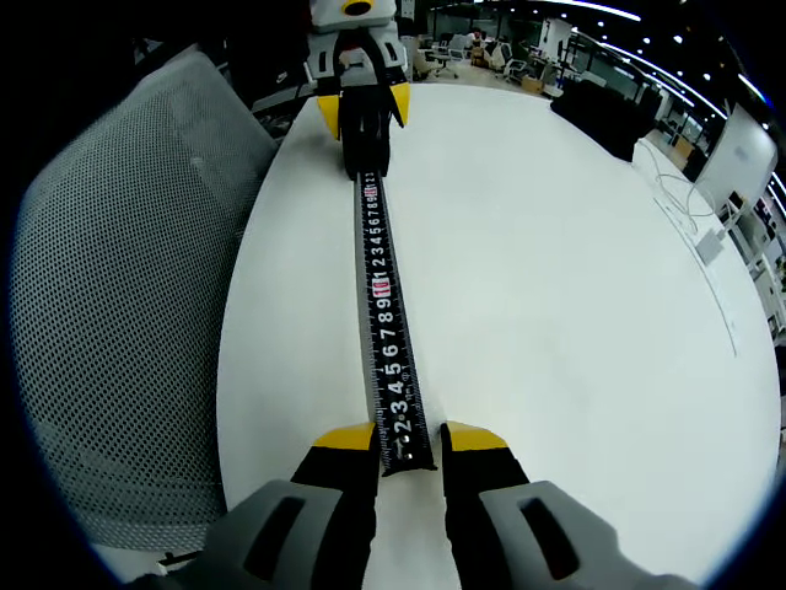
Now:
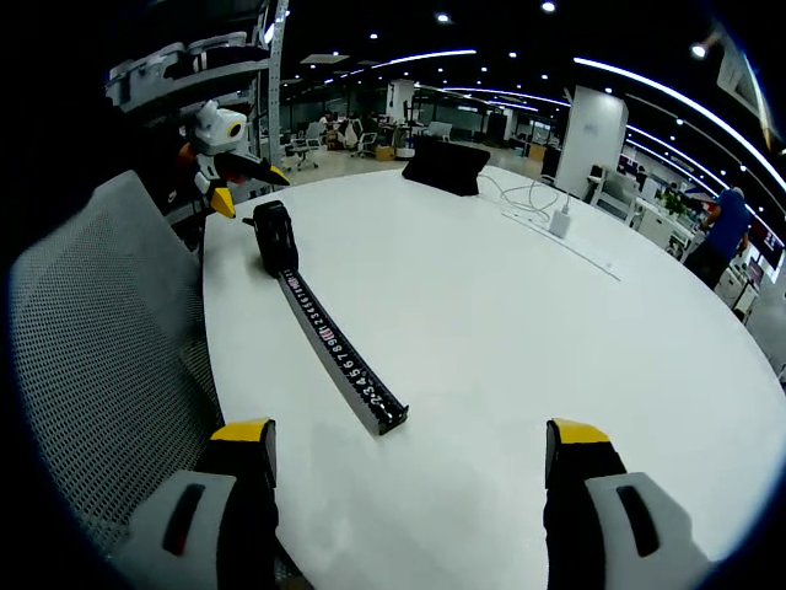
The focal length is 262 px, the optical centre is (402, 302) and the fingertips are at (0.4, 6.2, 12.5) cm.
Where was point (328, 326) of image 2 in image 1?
[389, 274]
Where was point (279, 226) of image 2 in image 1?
[368, 114]
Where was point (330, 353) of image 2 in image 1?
[372, 320]
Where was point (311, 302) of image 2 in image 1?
[381, 229]
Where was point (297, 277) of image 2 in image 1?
[379, 186]
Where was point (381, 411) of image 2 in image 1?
[398, 448]
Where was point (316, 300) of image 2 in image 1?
[388, 227]
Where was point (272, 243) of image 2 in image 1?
[357, 135]
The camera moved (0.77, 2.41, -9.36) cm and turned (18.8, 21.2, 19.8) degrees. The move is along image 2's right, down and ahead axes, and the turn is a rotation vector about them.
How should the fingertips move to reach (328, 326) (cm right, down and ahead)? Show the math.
Match in image 1: (389, 274)
Lens distortion: small
Without the rotation = (389, 274) rotated by (-18.8, -21.2, -19.8) degrees = (291, 387)
Parallax in y = 387 − 326 = 61 px
Pixels from centre = 387 − 302 = 85 px
Depth = (focal length × move down − pixels from centre × move ahead) / parallax = (262 × 2.41 − 85 × (-9.36)) / 61 = (631.42 − (-795.6)) / 61 = 1427.02 / 61 = 23.4 cm
Right of the camera ≈ -6.8 cm
Down from the camera ≈ 2.2 cm
From the fingertips = (right, down, depth) − fingertips = (-6.8, 2.2, 23.4) − (0.4, 6.2, 12.5) = (-7.2, -4.0, 10.9) cm
Between the fingers? no
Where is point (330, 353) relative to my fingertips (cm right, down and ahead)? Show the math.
Match in image 1: (372, 320)
Lens distortion: small
Without the rotation = (372, 320) rotated by (-18.8, -21.2, -19.8) degrees = (285, 450)
Parallax in y = 450 − 353 = 97 px
Pixels from centre = 450 − 302 = 148 px
Depth = (focal length × move down − pixels from centre × move ahead) / parallax = (262 × 2.41 − 148 × (-9.36)) / 97 = (631.42 − (-1385.28)) / 97 = 2016.7 / 97 = 20.8 cm
Right of the camera ≈ -5.9 cm
Down from the camera ≈ 4.2 cm
From the fingertips = (right, down, depth) − fingertips = (-5.9, 4.2, 20.8) − (0.4, 6.2, 12.5) = (-6.3, -2.0, 8.3) cm
Between the fingers? no
